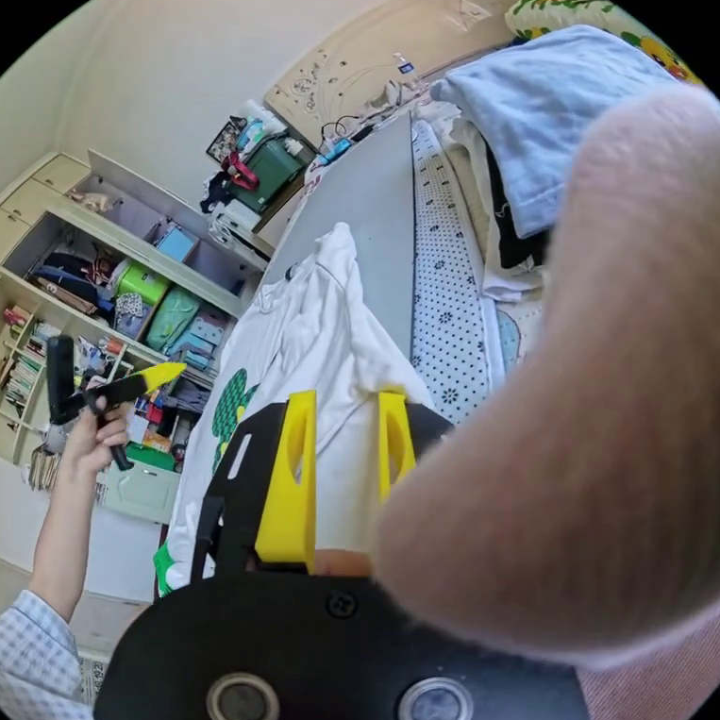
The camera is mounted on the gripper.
[request] Could you check which is nearer to the camera, the surface at (417,278) or the surface at (182,314)?
[A] the surface at (182,314)
[B] the surface at (417,278)
[reply] B
[request] Could you check which is nearer to the camera, the surface at (217,236) or the surface at (166,223)?
[A] the surface at (166,223)
[B] the surface at (217,236)
[reply] B
[request] Could you check which is nearer to the camera, the surface at (442,207) or the surface at (155,287)?
[A] the surface at (155,287)
[B] the surface at (442,207)
[reply] B
[request] The surface at (156,302) is how far from the camera?
[A] 3.66 metres
[B] 5.39 metres
[C] 1.68 metres
[D] 2.48 metres
[reply] D
[request] how far the surface at (182,314) from the surface at (442,207)
[A] 1.74 metres
[B] 3.20 metres
[C] 5.89 metres
[reply] B
